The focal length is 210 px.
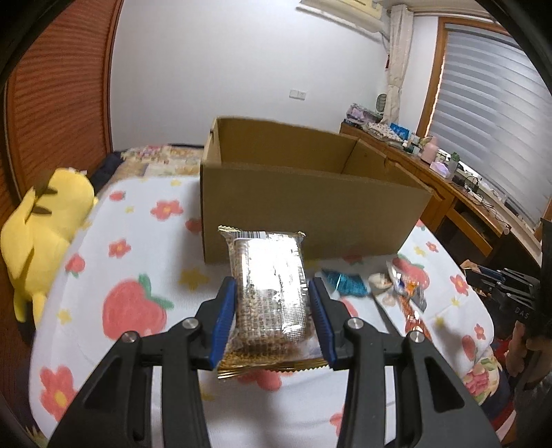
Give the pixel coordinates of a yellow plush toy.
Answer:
[41, 230]

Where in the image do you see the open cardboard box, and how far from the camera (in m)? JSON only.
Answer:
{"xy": [310, 207], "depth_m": 0.210}

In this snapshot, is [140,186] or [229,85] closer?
[140,186]

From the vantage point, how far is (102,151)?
0.80 metres

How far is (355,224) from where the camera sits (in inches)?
9.55

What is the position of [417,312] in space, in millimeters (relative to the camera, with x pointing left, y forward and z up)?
(-181, 208, -106)

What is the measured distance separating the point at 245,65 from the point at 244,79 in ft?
0.47

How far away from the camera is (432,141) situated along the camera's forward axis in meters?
1.27

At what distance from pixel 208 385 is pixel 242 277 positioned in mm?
109

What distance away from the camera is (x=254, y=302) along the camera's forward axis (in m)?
0.11

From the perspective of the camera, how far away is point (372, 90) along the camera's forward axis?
1.90 metres

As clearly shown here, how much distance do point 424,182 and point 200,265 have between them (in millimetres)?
1568

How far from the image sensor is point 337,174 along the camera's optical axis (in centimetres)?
46.1

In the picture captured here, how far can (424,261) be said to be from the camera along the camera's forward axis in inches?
12.39

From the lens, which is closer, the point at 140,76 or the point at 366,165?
the point at 366,165

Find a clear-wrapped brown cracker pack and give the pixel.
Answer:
(269, 285)

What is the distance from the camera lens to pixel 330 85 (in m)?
1.82

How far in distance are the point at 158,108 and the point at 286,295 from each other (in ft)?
7.17

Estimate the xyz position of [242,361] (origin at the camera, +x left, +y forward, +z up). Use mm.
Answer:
(17, 93, -68)

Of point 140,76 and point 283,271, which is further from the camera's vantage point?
point 140,76
